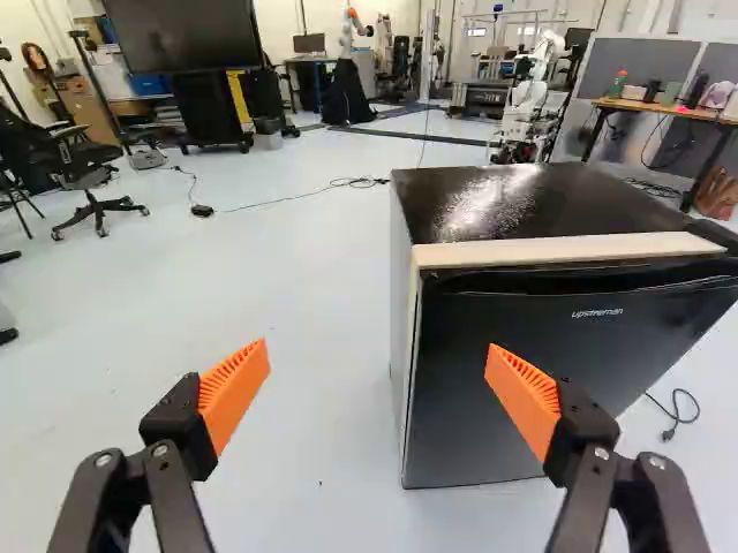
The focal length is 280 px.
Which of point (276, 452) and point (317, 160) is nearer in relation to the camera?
point (276, 452)

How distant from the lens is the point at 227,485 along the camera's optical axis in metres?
0.759

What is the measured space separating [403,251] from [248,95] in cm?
468.6

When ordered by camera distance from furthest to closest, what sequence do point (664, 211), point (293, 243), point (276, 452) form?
point (293, 243)
point (276, 452)
point (664, 211)

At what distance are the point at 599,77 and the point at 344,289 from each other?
3029mm

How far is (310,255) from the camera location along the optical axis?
175.7 centimetres

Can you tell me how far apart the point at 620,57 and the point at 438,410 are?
3.403 m

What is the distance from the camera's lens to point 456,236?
40.0 cm

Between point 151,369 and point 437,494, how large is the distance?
1146 mm

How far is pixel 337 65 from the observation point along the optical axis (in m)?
4.648

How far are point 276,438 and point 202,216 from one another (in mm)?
2085

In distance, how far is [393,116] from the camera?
5.843 metres

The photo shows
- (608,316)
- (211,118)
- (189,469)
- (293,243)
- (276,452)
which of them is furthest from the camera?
(211,118)

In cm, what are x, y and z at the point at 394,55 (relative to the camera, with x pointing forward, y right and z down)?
(603.5, 33.1, -515.8)

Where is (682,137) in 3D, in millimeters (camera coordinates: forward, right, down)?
(2267, 2610, -1299)

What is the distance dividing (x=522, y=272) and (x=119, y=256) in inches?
93.64

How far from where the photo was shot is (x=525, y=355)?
42.0cm

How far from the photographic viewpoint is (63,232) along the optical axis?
2050 mm

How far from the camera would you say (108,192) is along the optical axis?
8.846ft

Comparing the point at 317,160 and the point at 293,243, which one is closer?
the point at 293,243

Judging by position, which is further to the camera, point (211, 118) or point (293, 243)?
point (211, 118)

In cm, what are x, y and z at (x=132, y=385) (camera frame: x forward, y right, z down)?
(102.1, -93.6, 36.9)

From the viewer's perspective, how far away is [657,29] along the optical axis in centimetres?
248.0
